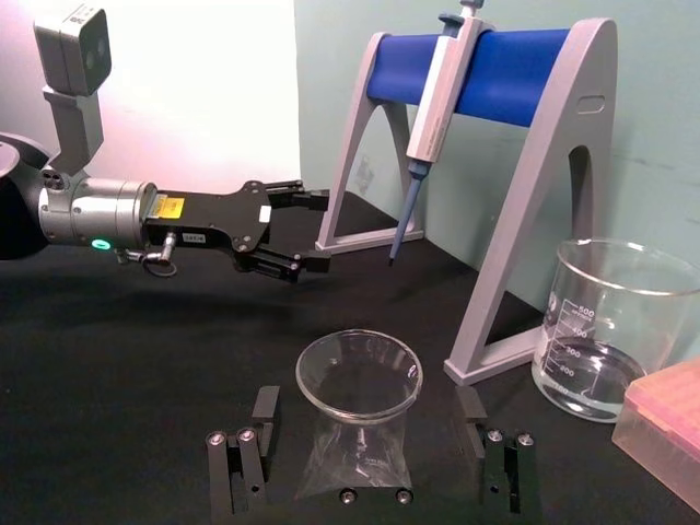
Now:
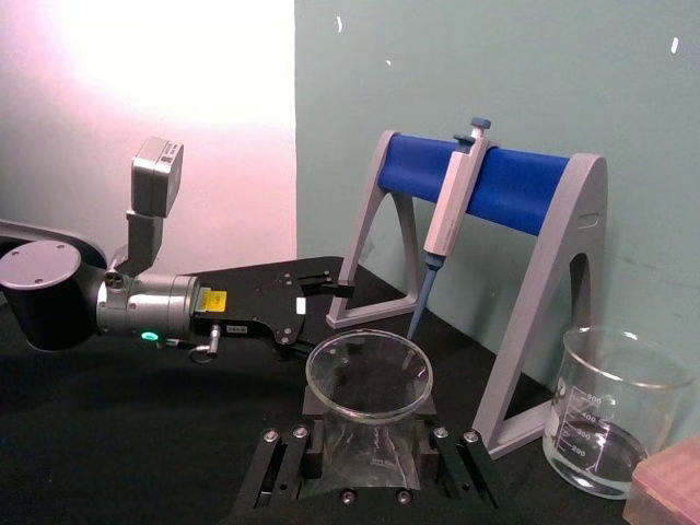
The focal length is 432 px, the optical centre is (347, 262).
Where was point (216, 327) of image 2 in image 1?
[170, 235]
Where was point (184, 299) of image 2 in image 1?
[133, 202]
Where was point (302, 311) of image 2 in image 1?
[266, 219]
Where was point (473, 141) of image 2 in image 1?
[461, 22]
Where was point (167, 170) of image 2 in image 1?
[76, 32]
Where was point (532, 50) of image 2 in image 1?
out of view
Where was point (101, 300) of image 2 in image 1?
[42, 203]
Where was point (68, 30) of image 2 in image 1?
out of view
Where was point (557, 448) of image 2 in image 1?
[545, 370]
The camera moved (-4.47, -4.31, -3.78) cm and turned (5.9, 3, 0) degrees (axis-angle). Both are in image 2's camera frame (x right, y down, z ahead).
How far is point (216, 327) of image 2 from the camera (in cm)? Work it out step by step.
In image 1: (170, 235)
Lens distortion: small
Without the rotation = (170, 235) rotated by (-5.9, -3, 0) degrees = (143, 279)
Disparity in x = 143 - 216 = -73 px
Pixels from centre = 143 - 347 = -204 px
Depth = (focal length · move right - pixels from centre · move ahead) / disparity = (432 · (-4.47) - (-204) · (-3.78)) / (-73) = (-1931.04 - 771.12) / (-73) = -2702.16 / (-73) = 37.0 cm
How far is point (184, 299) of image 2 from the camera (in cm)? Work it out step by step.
In image 1: (133, 202)
Lens distortion: small
Without the rotation = (133, 202) rotated by (-5.9, -3, 0) degrees = (106, 246)
Disparity in x = 106 - 184 = -78 px
Pixels from centre = 106 - 347 = -241 px
Depth = (focal length · move right - pixels from centre · move ahead) / disparity = (432 · (-4.47) - (-241) · (-3.78)) / (-78) = (-1931.04 - 910.98) / (-78) = -2842.02 / (-78) = 36.4 cm
